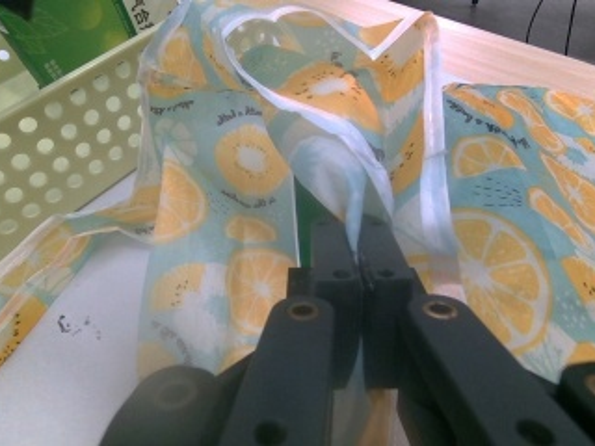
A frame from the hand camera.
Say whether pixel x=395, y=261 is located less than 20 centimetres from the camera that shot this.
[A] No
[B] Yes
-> [B]
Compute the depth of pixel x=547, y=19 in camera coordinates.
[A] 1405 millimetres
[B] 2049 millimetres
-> [A]
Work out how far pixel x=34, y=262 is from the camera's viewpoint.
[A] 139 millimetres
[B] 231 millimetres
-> [B]
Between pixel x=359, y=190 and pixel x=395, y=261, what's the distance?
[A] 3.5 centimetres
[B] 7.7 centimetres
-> [A]
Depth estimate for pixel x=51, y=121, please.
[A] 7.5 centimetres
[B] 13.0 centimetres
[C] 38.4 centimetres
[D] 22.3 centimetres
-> [D]
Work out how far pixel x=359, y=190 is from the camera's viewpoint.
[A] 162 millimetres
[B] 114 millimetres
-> [B]
